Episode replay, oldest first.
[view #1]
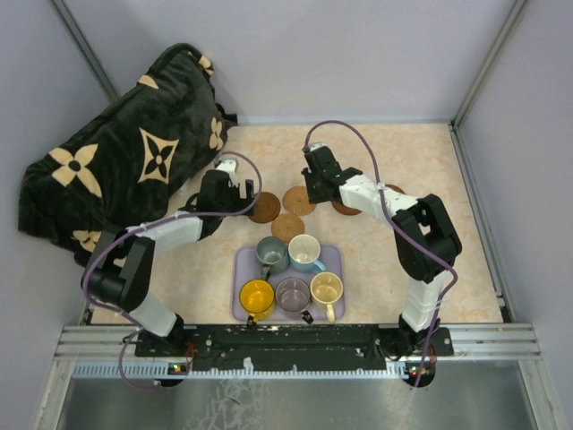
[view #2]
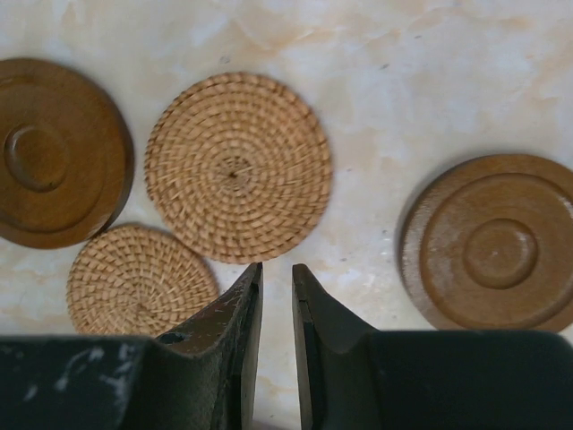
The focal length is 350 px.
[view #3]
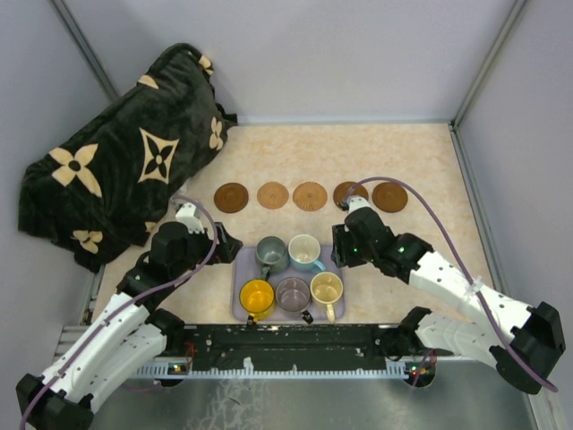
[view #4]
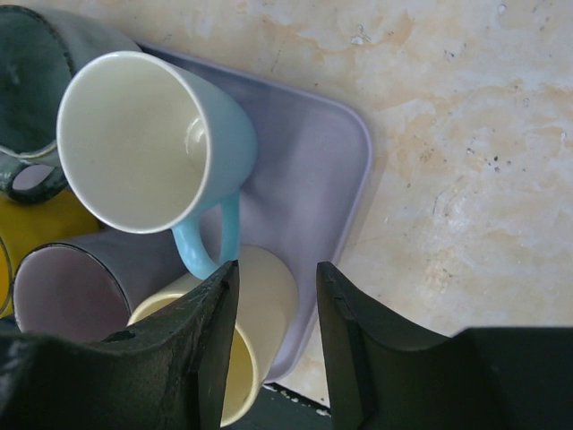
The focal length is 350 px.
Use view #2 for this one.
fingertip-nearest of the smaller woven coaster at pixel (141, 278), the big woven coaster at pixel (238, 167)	the big woven coaster
